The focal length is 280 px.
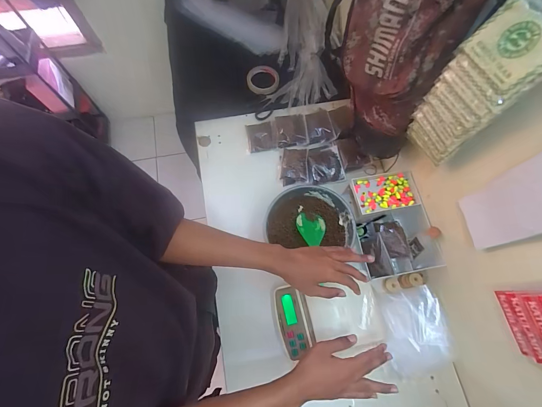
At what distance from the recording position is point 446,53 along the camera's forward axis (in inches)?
15.77

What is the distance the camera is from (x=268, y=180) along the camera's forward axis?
0.734m

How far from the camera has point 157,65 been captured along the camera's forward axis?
1.204 meters

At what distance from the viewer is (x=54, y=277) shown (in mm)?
210

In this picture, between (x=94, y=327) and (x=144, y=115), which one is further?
(x=144, y=115)

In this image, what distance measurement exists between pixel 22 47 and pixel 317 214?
119.0cm

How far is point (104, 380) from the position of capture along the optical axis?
0.787ft

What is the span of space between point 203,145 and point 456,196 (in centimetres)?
61.8

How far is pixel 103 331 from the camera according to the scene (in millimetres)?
247

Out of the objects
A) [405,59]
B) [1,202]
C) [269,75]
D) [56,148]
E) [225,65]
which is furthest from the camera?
[225,65]

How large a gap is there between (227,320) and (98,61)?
124.3 cm

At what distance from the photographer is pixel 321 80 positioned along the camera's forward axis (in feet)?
2.750

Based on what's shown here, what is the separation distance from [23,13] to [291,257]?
140.5cm

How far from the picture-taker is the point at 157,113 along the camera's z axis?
146.6cm

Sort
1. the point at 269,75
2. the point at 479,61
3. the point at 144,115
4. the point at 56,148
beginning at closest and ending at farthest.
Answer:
the point at 56,148, the point at 479,61, the point at 269,75, the point at 144,115

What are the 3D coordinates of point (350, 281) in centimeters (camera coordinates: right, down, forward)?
(14.0, 13.7, 48.3)

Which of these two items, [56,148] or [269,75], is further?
[269,75]

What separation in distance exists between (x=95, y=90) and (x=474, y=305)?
64.64 inches

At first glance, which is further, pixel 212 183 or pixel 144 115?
pixel 144 115

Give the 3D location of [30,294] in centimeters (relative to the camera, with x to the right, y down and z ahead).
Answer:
(-16.9, 6.4, 19.5)

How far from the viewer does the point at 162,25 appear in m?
1.110

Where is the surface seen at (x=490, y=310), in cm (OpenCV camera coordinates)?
(39.1, 19.1, 49.3)

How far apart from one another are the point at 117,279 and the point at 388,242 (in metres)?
0.554
